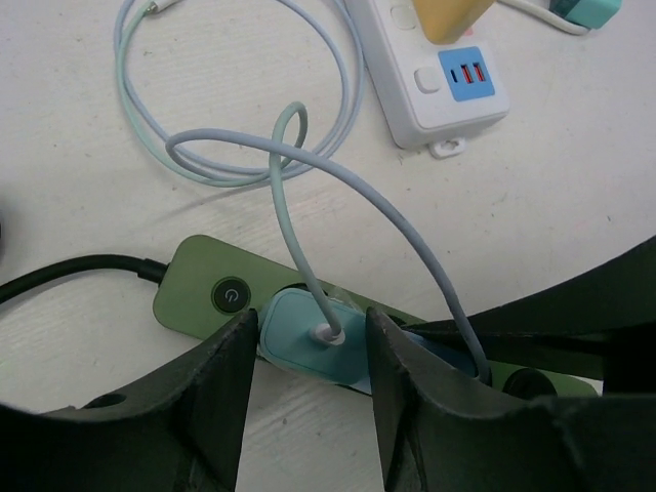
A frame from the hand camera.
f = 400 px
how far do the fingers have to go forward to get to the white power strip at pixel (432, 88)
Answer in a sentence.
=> That'd be 0.144 meters.
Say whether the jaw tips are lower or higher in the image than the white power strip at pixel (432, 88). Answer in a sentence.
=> In the image, the jaw tips appear lower than the white power strip at pixel (432, 88).
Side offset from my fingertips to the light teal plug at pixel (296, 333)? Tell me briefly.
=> Best guess: 0.006 meters to the left.
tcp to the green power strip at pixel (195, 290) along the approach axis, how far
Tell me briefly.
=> Around 0.025 meters forward.
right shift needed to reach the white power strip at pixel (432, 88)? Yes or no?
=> Yes
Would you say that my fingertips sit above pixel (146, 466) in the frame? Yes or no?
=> Yes.
